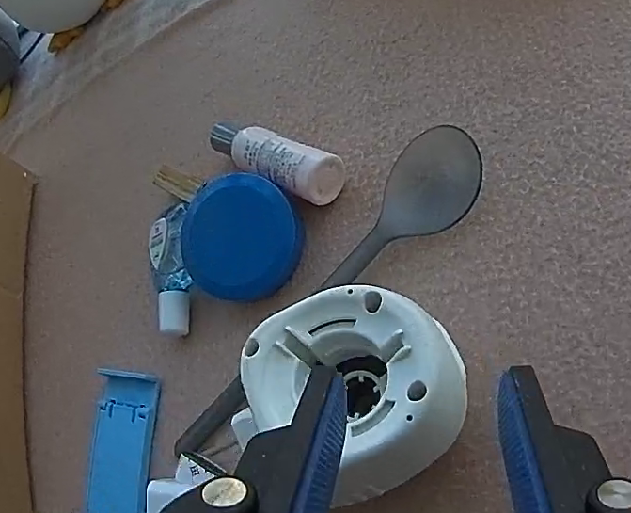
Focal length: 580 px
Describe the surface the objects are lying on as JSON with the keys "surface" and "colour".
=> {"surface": "carpet", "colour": "pinkish beige"}
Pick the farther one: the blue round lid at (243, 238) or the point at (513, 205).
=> The blue round lid at (243, 238).
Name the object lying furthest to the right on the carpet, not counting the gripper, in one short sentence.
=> It is a large grey spoon.
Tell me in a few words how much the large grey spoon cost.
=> Can't tell from the photo.
